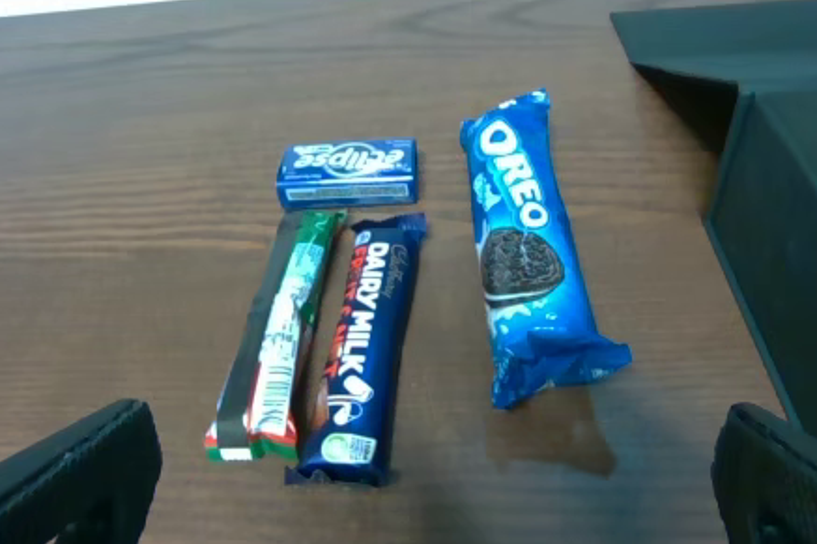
Question: Scanning the picture right to left like Arabic text, which would you reach first, the Oreo packet at (552, 352) or the dark blue wrapper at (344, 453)?
Answer: The Oreo packet.

Question: If I crop a thin strip at a time from the right side, which of the dark blue wrapper or the Oreo packet at (552, 352) stays in the picture longer?
Answer: The dark blue wrapper.

Question: Sorting the dark blue wrapper and the Oreo packet at (552, 352) by pixel row counted from the top, smallest first, which ends up first in the list: the dark blue wrapper or the Oreo packet at (552, 352)?
Answer: The Oreo packet.

